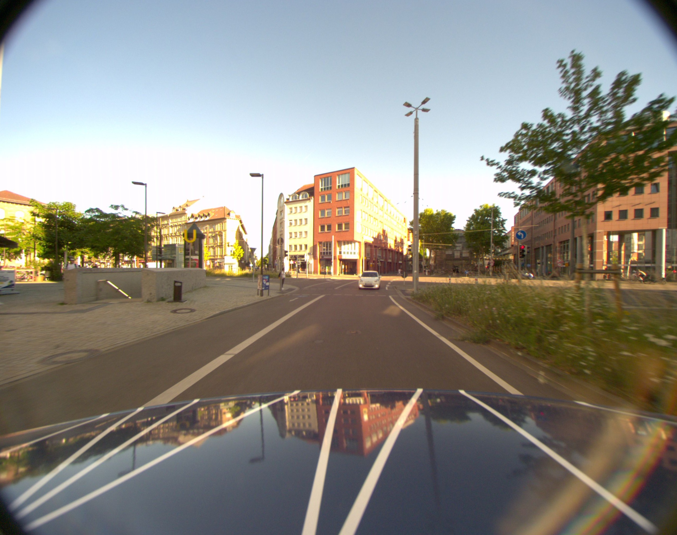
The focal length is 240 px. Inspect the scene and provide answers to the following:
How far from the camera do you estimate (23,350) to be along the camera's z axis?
193 inches

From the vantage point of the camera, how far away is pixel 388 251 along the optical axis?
7111 centimetres

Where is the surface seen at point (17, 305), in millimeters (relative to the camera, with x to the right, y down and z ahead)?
(-12388, 1344, 9144)

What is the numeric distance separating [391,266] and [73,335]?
7565cm

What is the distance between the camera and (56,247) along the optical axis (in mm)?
26833

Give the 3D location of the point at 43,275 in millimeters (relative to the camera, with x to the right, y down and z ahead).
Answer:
(-26038, 445, 20865)

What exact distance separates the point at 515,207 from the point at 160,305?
12.4 metres

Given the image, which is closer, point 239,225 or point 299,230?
point 299,230

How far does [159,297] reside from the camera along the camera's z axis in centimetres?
1021

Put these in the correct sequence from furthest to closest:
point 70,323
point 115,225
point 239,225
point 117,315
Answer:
1. point 239,225
2. point 115,225
3. point 117,315
4. point 70,323

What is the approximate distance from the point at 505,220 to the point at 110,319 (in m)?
77.9

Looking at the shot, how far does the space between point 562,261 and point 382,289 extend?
120 ft

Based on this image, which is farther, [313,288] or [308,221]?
[308,221]

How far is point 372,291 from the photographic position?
17.2 metres

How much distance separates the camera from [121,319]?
25.0 ft

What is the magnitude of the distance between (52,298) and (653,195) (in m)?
57.9

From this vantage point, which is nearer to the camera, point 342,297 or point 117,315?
point 117,315

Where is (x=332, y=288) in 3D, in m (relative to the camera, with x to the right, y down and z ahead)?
(-0.65, 1.59, 20.55)

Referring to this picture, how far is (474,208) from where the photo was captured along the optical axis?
2397 inches

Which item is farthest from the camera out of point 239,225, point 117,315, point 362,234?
point 239,225

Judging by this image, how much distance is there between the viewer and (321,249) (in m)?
53.6

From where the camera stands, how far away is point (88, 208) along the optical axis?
19645mm

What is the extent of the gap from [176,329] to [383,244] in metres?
62.9
